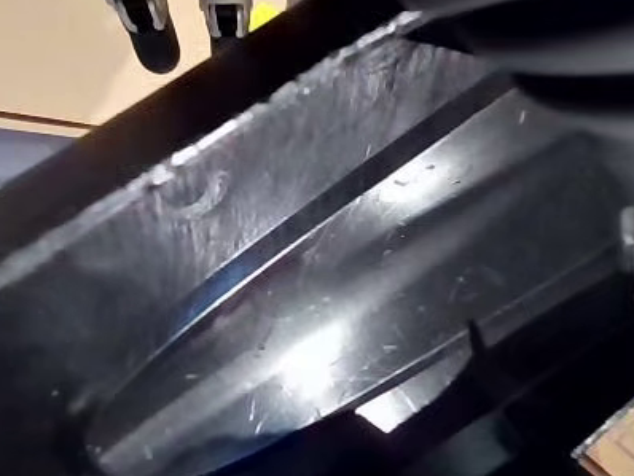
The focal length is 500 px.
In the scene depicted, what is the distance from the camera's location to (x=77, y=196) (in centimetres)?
7.1

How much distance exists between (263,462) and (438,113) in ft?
0.337

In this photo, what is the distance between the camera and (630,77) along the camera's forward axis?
0.214 ft

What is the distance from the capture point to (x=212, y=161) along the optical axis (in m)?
0.090

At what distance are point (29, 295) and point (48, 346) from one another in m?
0.013

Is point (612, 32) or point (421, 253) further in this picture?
point (421, 253)

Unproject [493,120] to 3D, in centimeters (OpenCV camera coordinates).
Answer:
(4.2, -2.8, 12.1)

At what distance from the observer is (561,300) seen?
0.169m

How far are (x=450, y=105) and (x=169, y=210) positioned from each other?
0.066 m

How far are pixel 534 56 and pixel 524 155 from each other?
6.9 centimetres

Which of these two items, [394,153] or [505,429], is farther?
[505,429]

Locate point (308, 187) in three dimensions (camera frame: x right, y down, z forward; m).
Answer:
(-0.002, -0.011, 0.106)

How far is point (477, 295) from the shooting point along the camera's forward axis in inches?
5.81

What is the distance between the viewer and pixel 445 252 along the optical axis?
0.132 metres

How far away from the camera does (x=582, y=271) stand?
0.168 metres

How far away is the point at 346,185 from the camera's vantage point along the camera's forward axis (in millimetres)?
110

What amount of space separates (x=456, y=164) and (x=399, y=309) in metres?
0.041

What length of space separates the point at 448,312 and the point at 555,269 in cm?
3.9

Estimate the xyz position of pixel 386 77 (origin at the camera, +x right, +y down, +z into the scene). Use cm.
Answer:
(1.4, -3.3, 10.0)

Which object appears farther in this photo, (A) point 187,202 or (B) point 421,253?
(B) point 421,253

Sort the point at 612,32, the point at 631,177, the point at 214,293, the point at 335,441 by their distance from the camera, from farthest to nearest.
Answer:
the point at 335,441, the point at 214,293, the point at 631,177, the point at 612,32

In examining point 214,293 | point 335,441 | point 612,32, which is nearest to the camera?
point 612,32

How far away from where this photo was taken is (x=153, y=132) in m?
0.075
